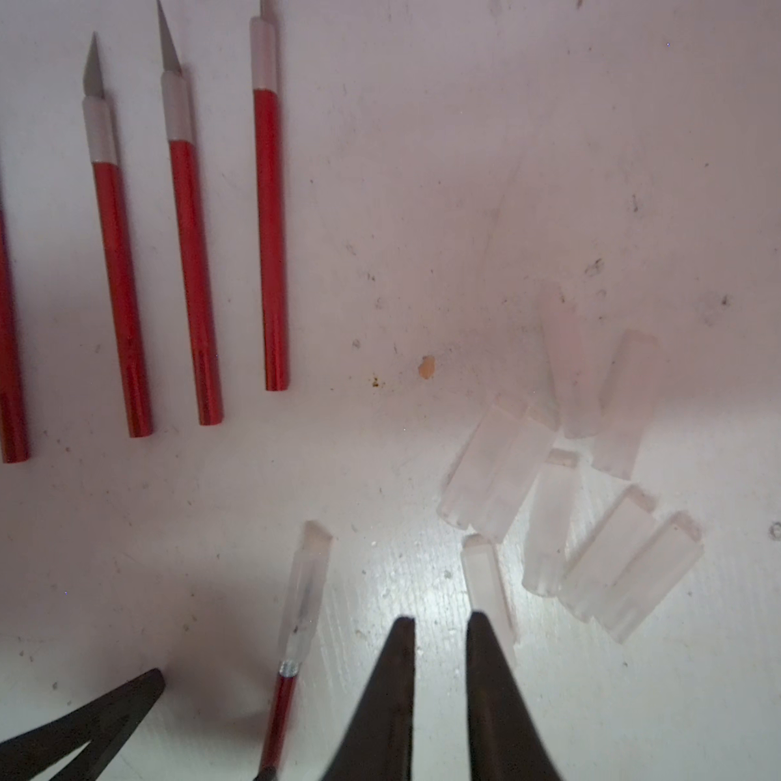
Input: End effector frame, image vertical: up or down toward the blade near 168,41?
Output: up
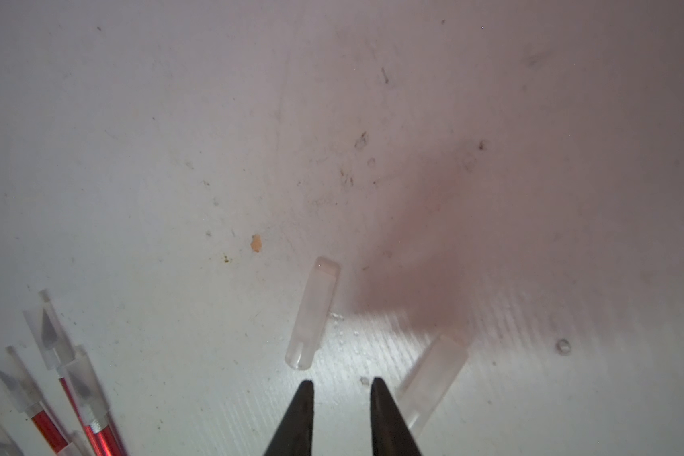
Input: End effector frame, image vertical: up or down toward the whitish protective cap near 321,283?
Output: up
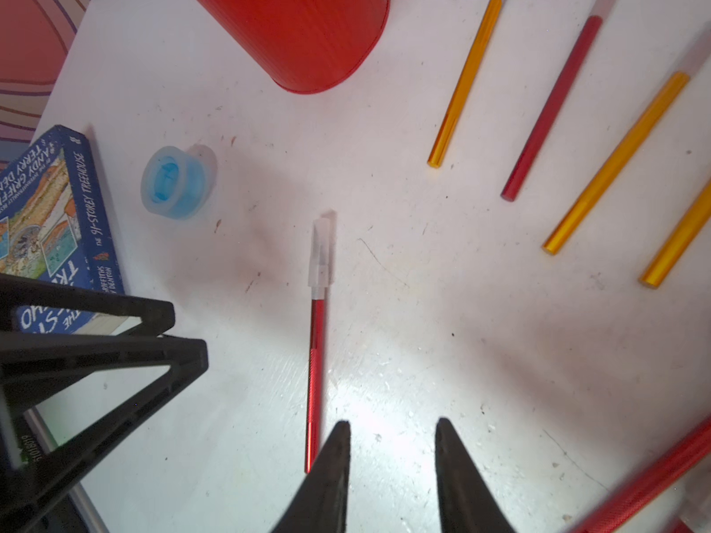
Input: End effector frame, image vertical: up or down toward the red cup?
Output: up
